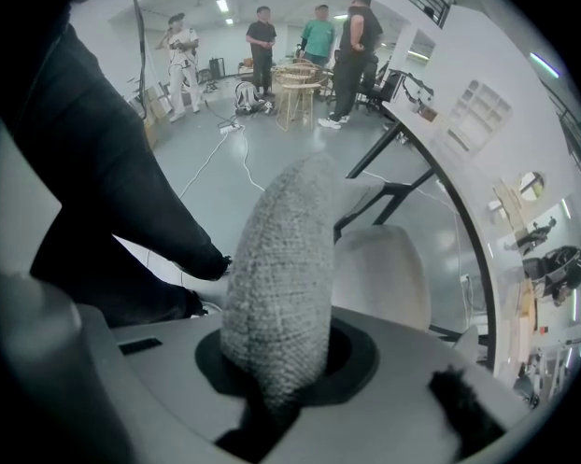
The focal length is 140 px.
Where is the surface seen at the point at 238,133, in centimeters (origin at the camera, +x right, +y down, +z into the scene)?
(-60.2, -113.6, 137.9)

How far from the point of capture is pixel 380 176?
125.7 centimetres

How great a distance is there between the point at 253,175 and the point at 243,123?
1.048m

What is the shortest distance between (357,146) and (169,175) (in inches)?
82.39

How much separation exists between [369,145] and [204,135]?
6.860ft

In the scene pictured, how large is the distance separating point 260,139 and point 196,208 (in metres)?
0.992

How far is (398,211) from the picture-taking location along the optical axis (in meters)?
1.082

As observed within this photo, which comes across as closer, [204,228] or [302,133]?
[204,228]

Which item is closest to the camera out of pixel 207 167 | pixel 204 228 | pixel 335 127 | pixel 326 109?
pixel 204 228

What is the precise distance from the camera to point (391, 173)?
4.305 feet

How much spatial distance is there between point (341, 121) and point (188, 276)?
7.895 feet

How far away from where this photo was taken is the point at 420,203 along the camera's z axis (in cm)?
117.0

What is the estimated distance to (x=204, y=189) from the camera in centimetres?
102.4

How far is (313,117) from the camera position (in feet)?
5.527

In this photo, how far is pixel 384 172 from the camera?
1301 mm

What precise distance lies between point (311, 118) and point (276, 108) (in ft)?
1.771

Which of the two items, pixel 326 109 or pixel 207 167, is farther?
pixel 326 109

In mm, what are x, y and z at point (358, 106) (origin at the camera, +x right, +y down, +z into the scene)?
(1407, -2593, 2161)

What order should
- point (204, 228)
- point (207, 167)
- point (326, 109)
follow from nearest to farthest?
1. point (204, 228)
2. point (207, 167)
3. point (326, 109)

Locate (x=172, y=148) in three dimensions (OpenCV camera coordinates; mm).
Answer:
(-1450, -1012, 1267)

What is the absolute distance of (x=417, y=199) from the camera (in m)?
1.187

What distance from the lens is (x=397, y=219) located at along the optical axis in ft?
3.429

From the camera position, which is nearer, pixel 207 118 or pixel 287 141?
pixel 287 141
